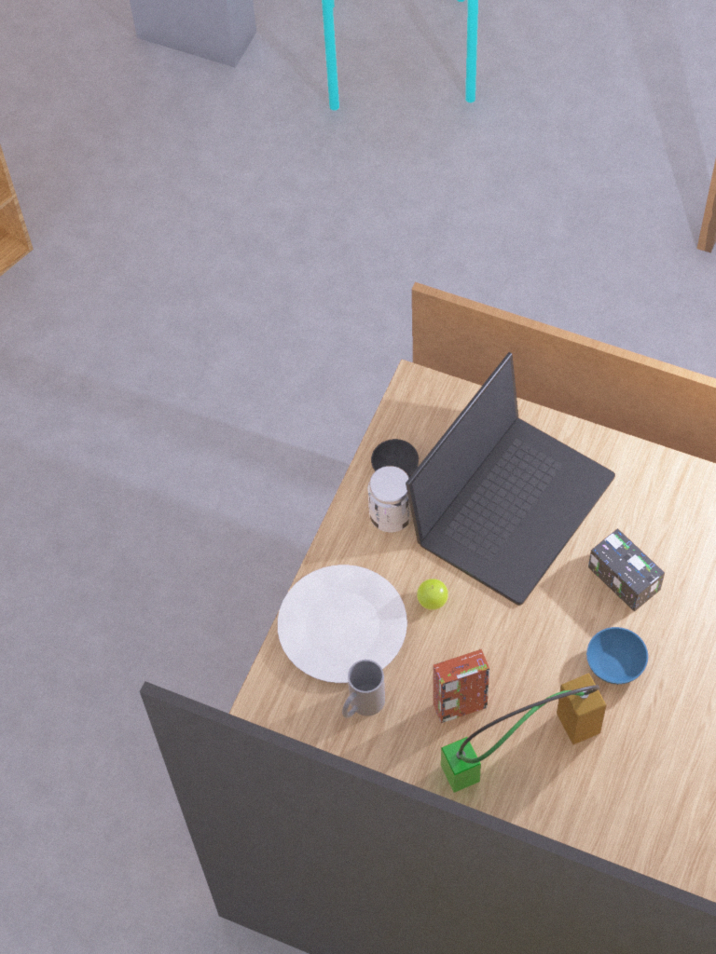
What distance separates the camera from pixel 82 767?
417.4 cm

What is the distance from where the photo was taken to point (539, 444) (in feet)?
12.131

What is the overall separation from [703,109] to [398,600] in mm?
2166

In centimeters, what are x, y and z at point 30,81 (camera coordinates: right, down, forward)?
(-93.0, -112.3, 520.2)

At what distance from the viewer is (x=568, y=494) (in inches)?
143.26

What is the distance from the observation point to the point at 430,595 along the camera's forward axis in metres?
3.495

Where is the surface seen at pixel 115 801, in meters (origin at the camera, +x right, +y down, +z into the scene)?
(-0.547, 0.732, 4.130)

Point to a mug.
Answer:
[364,688]

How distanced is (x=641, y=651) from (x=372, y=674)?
51.0 cm

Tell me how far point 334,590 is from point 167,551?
38.38 inches

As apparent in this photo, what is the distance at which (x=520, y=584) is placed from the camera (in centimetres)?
354.4

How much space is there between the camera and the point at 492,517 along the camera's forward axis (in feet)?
11.870

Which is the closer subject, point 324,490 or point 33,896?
point 33,896

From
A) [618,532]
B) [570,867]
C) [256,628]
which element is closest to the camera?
[570,867]

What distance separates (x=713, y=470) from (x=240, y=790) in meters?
1.190

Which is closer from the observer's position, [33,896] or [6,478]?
[33,896]

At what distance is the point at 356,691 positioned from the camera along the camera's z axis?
131.66 inches

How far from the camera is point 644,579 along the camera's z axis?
347.0 cm
